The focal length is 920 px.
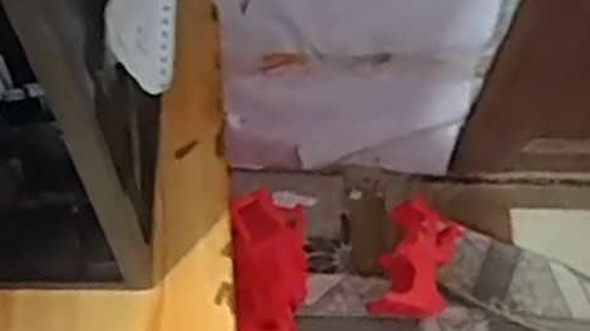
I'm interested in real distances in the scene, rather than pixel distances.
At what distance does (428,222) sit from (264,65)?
0.357 metres

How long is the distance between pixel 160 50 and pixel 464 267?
29.17 inches

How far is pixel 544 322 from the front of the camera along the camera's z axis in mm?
1244

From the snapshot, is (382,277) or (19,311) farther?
(382,277)

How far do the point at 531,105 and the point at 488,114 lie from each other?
0.054 metres

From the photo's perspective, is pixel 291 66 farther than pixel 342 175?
No

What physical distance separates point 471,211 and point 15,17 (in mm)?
1016

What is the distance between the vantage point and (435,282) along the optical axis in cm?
123.9

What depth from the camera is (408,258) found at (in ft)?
3.942

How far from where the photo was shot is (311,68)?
1050 millimetres

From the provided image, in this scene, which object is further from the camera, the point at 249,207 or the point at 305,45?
the point at 249,207

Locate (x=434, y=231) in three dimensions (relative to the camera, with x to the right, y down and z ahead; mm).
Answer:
(189, 89, 1246)

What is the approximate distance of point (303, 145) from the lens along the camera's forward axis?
121.9 cm

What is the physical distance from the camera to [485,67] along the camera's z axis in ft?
3.562

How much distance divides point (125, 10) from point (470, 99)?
2.078ft

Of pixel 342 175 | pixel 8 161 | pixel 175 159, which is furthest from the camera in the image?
pixel 342 175

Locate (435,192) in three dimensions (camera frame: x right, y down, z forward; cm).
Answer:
(20.0, 3.9, 130.0)

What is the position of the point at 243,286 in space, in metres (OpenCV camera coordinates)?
(-0.064, 0.150, 1.137)

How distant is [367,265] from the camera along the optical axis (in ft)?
4.157

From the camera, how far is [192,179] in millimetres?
754

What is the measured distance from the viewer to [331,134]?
3.917 feet

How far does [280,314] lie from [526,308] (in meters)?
0.357

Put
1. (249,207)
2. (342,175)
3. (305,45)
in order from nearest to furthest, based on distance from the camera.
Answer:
(305,45)
(249,207)
(342,175)
